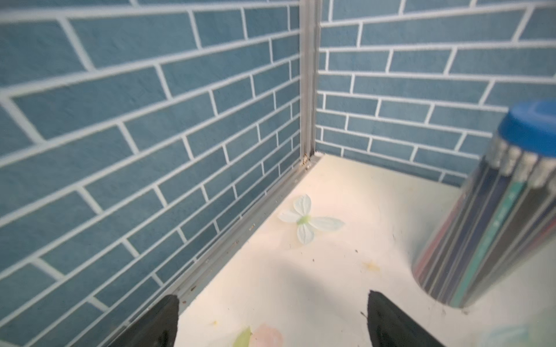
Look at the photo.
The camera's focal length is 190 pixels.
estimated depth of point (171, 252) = 333 mm
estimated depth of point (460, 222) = 185 mm
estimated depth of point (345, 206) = 378 mm
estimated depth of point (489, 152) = 155 mm
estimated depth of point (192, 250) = 364 mm
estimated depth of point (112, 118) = 217 mm
